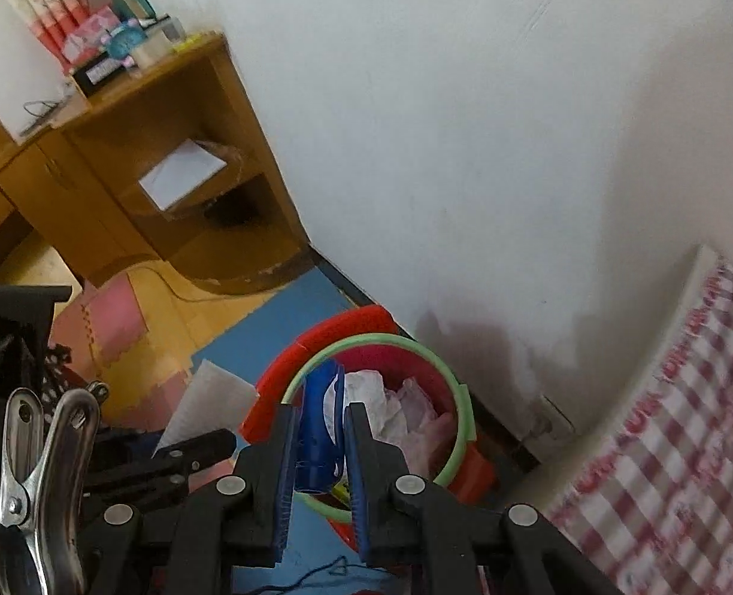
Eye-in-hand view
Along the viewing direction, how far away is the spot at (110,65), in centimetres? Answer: 65.5 centimetres from the camera.
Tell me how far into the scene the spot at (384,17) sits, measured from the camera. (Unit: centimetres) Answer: The depth is 30.0 centimetres.
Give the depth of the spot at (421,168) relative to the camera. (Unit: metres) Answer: The depth is 0.449 metres.
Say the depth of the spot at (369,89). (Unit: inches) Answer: It's about 16.2 inches away.
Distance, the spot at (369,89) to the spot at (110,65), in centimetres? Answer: My estimate is 79.5 centimetres.
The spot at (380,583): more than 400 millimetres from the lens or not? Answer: Yes
